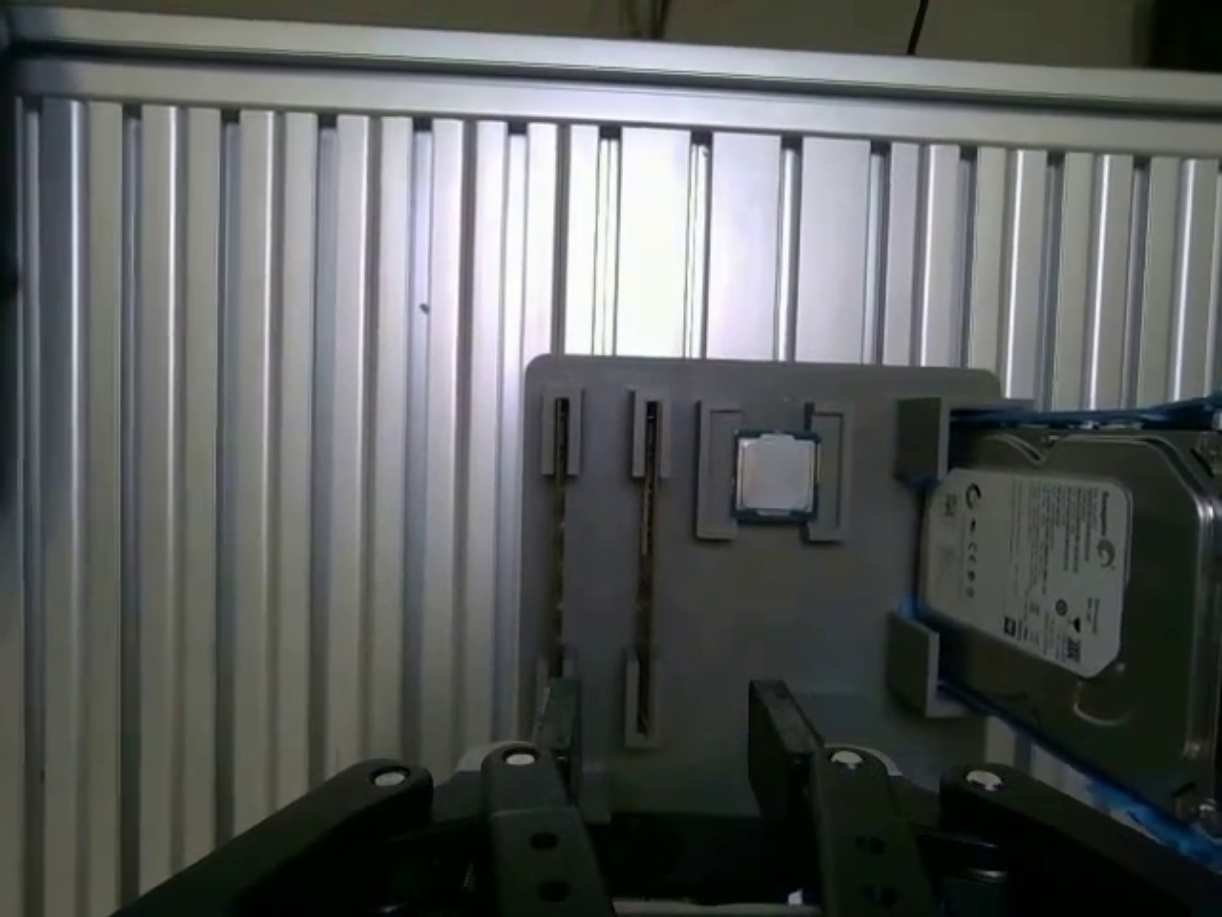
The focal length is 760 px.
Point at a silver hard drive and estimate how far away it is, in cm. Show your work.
Location: (1032, 575)
Opposite edges: (1071, 430), (1071, 761)
Span in pixels = 761 − 430 = 331 px
True span ≈ 10.1 cm
Distance = focal length × true span / span in pixels = 760 × 10.1 / 331 = 23.2 cm
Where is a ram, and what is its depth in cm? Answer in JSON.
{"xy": [648, 575], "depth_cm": 31.8}
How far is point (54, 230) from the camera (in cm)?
31.1
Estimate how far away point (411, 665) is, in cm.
32.6
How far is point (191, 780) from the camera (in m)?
0.32
